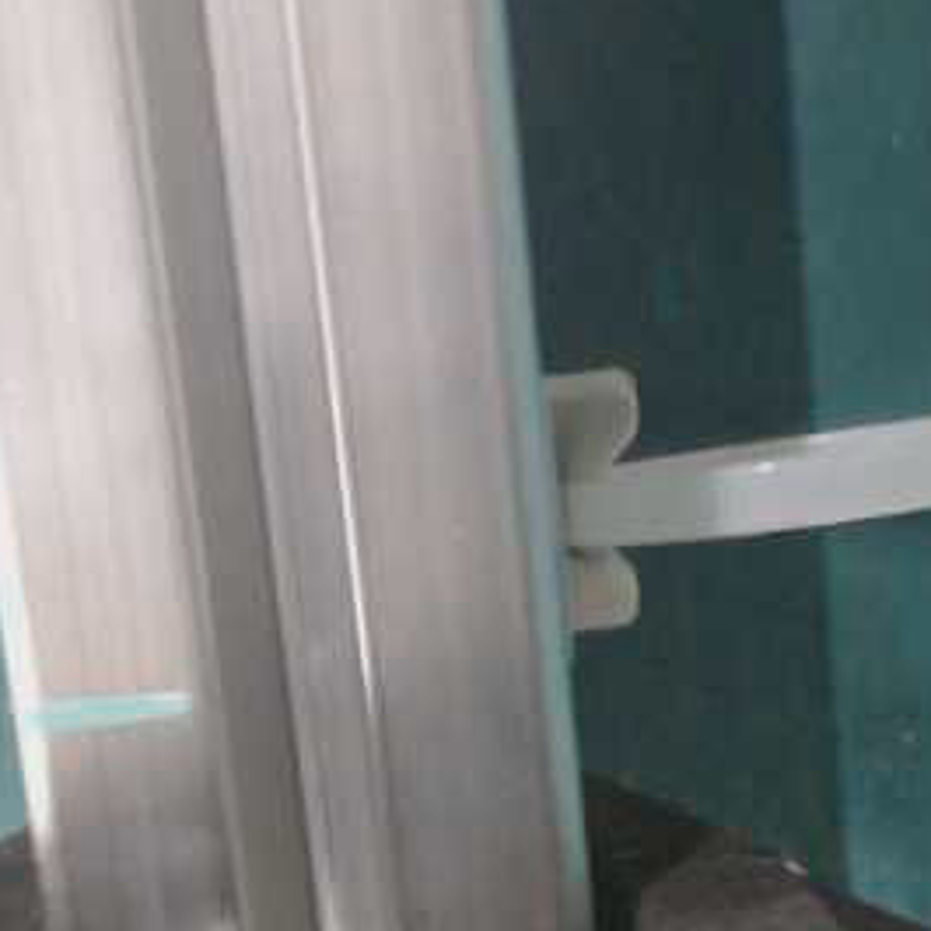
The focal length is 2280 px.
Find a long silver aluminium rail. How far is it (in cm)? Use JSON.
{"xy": [215, 92], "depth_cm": 10.9}
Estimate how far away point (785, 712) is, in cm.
15.3
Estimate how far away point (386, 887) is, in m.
0.114
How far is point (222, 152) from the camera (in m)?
0.109
